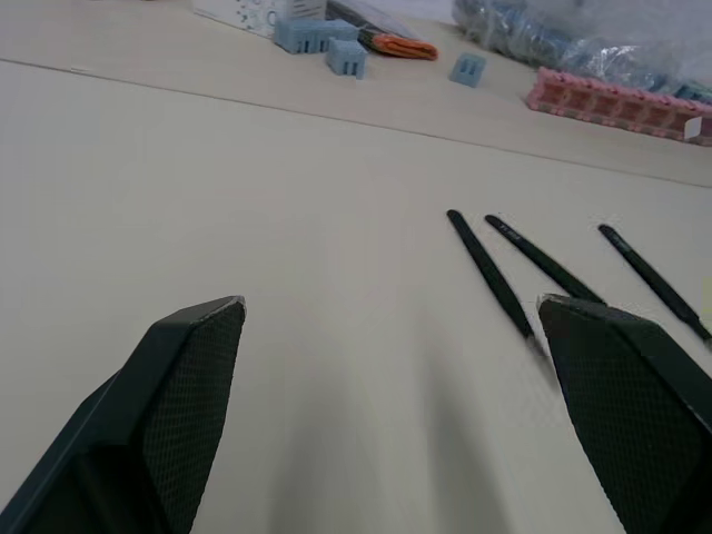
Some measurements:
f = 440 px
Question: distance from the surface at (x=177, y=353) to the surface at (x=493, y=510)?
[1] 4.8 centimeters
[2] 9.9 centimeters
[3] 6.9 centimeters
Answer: [2] 9.9 centimeters

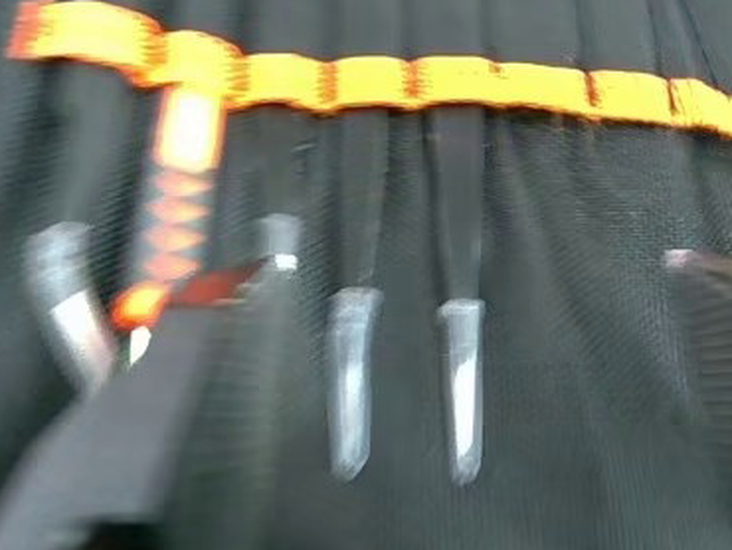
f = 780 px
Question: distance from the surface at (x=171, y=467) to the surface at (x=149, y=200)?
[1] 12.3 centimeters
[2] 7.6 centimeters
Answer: [2] 7.6 centimeters

